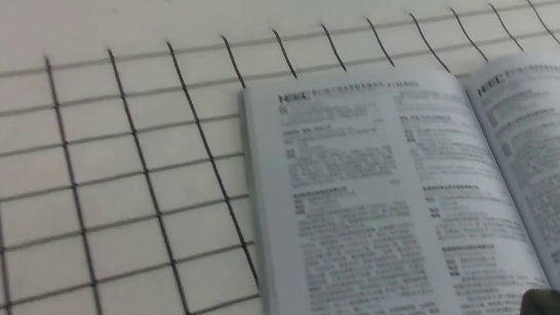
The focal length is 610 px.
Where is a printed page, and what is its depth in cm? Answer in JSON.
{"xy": [400, 262], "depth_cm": 44.2}
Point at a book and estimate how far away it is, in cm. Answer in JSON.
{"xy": [423, 196], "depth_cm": 48.3}
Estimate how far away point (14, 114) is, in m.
0.467
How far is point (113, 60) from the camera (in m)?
0.519
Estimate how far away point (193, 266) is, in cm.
41.2
